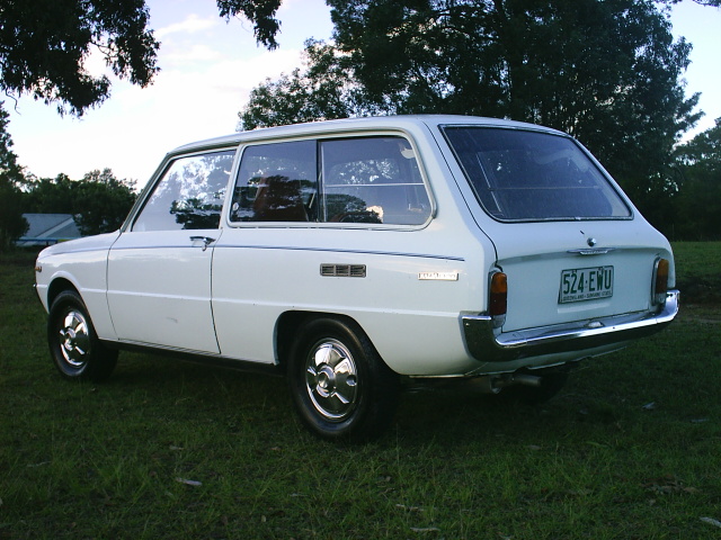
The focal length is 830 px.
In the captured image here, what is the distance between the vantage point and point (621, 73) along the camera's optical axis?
2389cm

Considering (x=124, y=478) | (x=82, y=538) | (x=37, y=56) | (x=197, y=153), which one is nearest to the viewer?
(x=82, y=538)

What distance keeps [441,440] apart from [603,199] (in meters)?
1.80

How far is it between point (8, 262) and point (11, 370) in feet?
52.6

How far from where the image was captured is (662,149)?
85.3ft

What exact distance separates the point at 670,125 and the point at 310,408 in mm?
24001

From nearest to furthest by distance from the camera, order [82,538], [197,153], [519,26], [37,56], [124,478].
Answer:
[82,538] < [124,478] < [197,153] < [37,56] < [519,26]

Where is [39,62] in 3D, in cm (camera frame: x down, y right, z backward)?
(-336, -517, -1345)

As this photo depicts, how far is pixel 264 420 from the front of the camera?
17.8 feet

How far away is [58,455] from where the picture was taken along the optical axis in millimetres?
4617

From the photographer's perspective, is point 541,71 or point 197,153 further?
point 541,71

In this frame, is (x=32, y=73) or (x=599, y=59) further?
(x=599, y=59)

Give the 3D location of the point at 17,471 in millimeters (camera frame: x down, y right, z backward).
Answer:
(1059, -1797, -4363)

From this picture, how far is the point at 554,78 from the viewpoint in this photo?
23.6 m

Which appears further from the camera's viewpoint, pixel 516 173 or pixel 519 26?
pixel 519 26

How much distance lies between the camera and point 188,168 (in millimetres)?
6051

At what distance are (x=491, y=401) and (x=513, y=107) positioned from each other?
18170 mm

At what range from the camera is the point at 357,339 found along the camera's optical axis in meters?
4.55

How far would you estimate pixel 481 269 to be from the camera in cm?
404

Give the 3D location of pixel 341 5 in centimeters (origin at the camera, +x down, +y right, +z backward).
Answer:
(-872, -61, -2739)

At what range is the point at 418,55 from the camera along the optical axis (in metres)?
25.4

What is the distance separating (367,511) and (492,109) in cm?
2110

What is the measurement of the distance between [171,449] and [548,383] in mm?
2571
